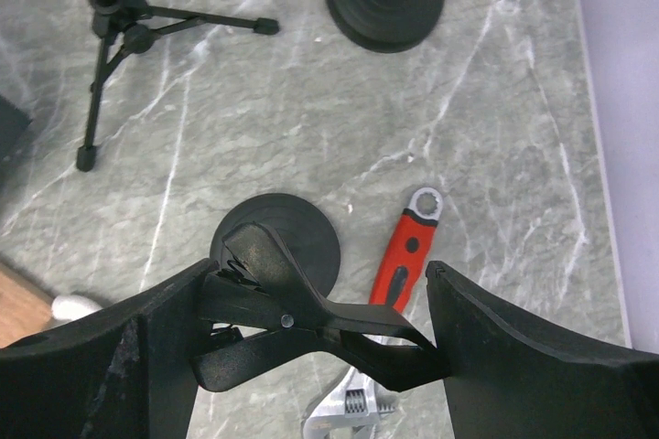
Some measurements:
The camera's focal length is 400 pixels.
Is the round-based stand located at (388, 25) leftward or rightward of the gripper? -> right
Advance the TCP 15 cm along its approach direction: would it remain short of the round-based stand located at (388, 25)? -> yes
